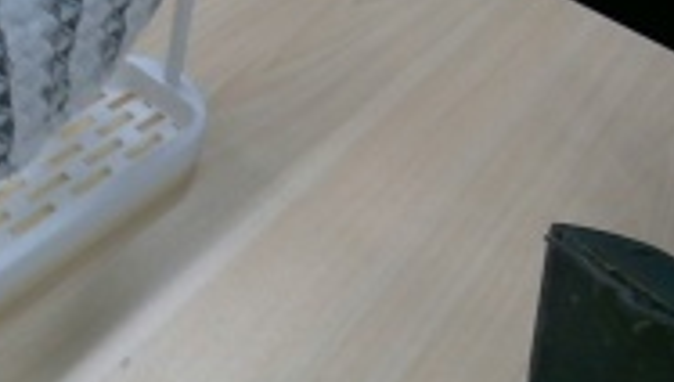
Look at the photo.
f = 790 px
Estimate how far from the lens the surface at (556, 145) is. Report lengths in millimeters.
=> About 438 millimeters
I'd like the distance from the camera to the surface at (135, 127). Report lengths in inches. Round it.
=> About 13 inches
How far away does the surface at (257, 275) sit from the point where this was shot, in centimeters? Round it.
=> About 32 centimeters
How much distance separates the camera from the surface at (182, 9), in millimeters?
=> About 318 millimeters
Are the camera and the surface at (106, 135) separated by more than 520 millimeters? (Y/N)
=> N
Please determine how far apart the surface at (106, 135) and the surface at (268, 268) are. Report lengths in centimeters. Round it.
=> About 9 centimeters
